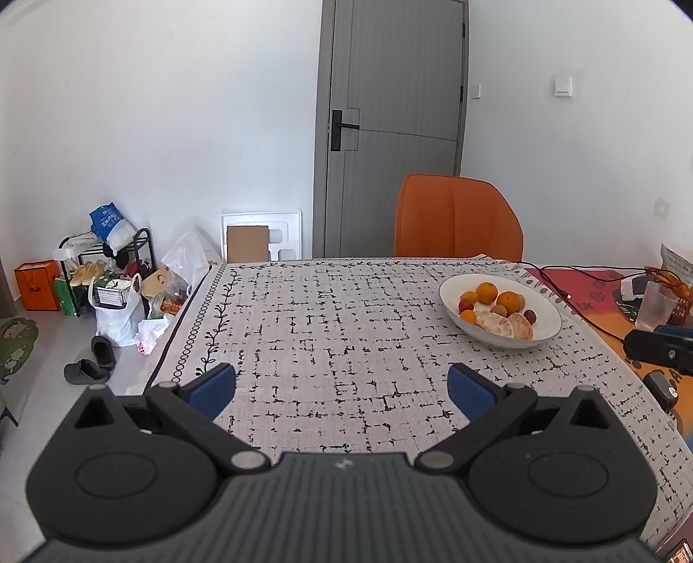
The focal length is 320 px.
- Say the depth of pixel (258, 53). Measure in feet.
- The camera is 4 feet from pixel (258, 53).
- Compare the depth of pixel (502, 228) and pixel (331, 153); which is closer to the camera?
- Closer: pixel (502, 228)
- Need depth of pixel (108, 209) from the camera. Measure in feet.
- 5 feet from the camera.
